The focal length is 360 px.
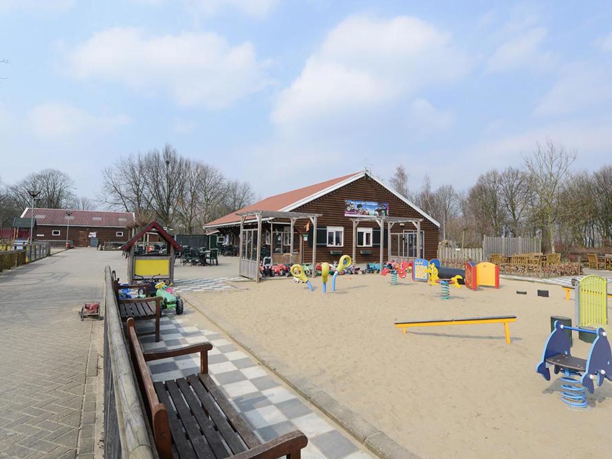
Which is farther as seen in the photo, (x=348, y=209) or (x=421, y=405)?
(x=348, y=209)

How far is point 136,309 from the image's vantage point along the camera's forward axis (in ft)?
22.4

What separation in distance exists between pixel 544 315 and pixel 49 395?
997 cm

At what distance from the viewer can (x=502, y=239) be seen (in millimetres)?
23947

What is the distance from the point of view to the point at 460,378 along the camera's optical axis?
4836mm

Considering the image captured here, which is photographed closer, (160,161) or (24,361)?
(24,361)

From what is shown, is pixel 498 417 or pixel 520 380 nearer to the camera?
pixel 498 417

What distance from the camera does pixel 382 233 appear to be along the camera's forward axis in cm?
1901

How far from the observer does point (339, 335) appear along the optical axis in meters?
6.72

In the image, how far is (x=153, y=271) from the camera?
39.4 feet

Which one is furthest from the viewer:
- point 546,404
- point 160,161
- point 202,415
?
point 160,161

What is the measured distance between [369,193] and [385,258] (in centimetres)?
452

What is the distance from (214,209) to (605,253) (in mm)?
39055

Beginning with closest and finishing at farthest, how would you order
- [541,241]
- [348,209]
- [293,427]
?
[293,427]
[348,209]
[541,241]

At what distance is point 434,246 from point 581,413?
22.1 meters

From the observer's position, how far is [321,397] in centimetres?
399

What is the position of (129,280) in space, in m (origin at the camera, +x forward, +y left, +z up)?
(11.76, 5.91, -1.69)

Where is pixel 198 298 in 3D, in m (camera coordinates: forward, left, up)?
(10.07, 3.07, -1.95)

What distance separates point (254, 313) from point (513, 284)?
11383mm

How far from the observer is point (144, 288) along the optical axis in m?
9.15

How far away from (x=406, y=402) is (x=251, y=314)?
191 inches

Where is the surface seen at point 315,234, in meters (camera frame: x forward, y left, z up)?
(16.33, -0.39, -0.23)

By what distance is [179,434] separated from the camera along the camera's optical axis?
251 centimetres
